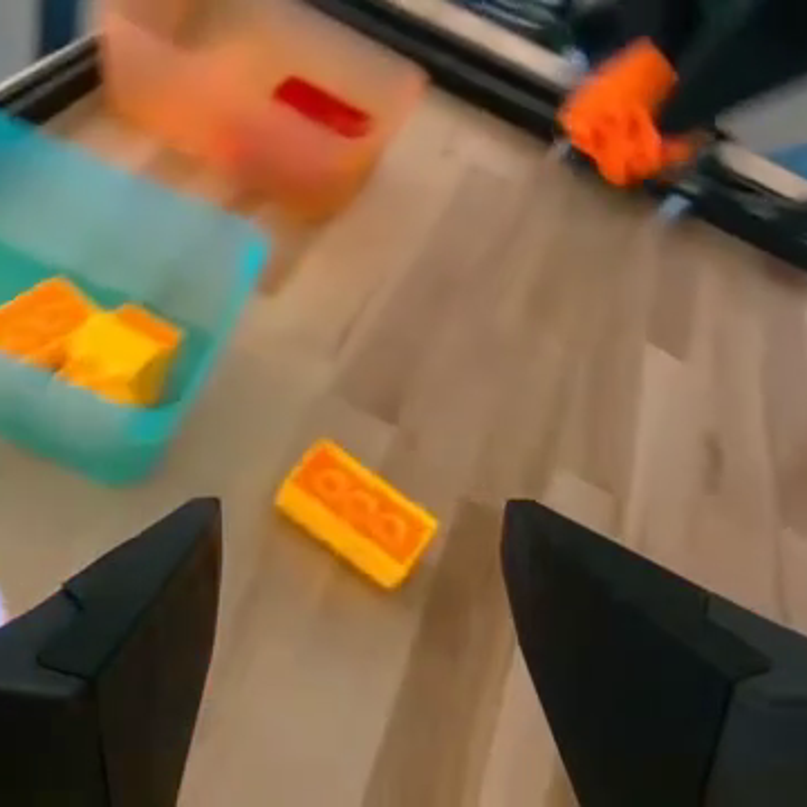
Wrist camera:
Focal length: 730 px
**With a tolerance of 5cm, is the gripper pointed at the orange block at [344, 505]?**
No.

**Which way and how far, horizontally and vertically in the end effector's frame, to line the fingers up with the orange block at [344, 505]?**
Right by 0.5cm, down by 9.3cm.

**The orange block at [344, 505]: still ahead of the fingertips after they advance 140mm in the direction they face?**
Yes.

